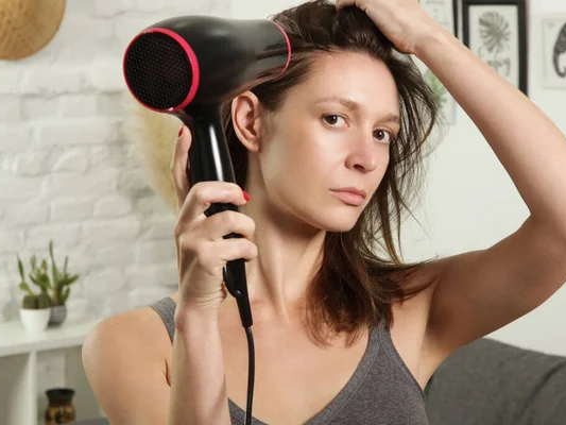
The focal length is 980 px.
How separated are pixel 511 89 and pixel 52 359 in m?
2.30

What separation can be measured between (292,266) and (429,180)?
6.68 feet

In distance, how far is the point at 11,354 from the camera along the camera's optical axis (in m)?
2.90

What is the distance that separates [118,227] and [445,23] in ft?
4.45

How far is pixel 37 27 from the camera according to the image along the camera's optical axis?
9.98 feet

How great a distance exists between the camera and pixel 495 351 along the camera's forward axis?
2360 millimetres

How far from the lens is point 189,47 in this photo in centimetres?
97

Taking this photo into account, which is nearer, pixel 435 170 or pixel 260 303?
pixel 260 303

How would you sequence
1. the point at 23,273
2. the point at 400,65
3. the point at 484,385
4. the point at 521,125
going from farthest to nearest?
the point at 23,273, the point at 484,385, the point at 400,65, the point at 521,125

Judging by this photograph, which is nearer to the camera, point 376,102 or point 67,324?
point 376,102

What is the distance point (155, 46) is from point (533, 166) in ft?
1.69

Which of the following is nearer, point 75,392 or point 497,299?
point 497,299

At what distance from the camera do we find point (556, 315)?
3142mm

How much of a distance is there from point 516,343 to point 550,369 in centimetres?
118

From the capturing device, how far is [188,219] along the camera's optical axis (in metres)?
1.02

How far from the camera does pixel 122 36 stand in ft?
10.7

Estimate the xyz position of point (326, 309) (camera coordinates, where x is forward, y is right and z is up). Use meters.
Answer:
(1.49, 0.07, -0.15)

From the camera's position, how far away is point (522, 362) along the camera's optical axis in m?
2.24

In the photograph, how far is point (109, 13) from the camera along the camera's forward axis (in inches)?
127

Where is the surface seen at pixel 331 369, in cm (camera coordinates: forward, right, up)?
(144, 7, -23)

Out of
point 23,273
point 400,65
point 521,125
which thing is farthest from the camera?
point 23,273

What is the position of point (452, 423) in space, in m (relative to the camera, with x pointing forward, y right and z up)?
(2.28, 0.40, -0.49)

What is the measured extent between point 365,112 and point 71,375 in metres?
2.15
